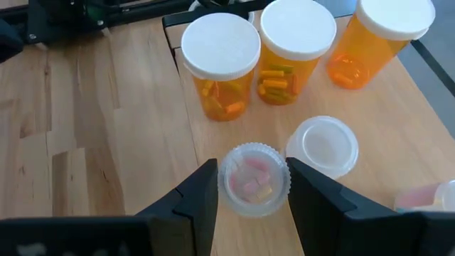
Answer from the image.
fingertip line-up move for the small orange bottle @ (220, 38) (cm; count right and down as positive):
[-1.7, -5.8]
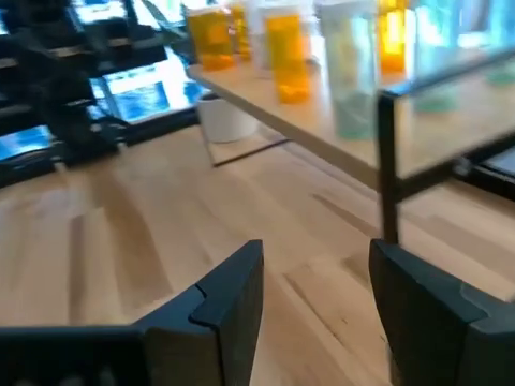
fingertip line-up move for the bottle @ (348, 16) (cm; count right and down as positive):
[1.7, -7.6]
